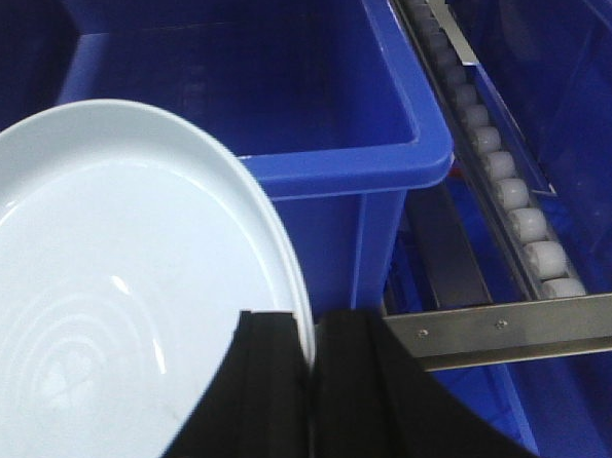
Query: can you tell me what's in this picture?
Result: a round white dish-like object is close to the camera in front of an open blue container, with a metal track of small white rollers on the right and a dark gripper shape at the bottom.
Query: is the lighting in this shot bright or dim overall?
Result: fairly dim, with some soft reflections
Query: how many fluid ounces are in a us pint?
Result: there are 16 us fluid ounces in a us pint.
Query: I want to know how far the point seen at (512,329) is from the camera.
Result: 14.9 in
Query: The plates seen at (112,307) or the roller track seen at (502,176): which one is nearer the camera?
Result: the plates
